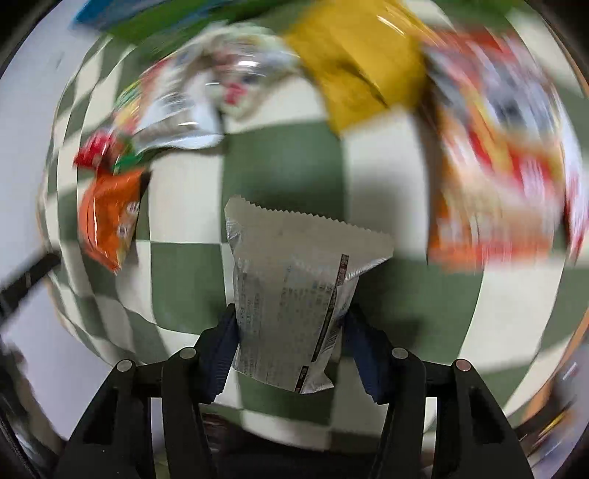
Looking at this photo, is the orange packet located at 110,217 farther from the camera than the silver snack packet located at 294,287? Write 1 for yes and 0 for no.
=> 1
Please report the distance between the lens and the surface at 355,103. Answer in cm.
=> About 9.8 centimetres
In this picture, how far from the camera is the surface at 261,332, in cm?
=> About 10.3 centimetres
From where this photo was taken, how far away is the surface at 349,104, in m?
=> About 0.099 metres
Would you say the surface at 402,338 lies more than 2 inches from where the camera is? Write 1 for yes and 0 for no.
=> 1
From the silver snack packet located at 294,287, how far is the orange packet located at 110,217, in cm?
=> About 16.0 centimetres
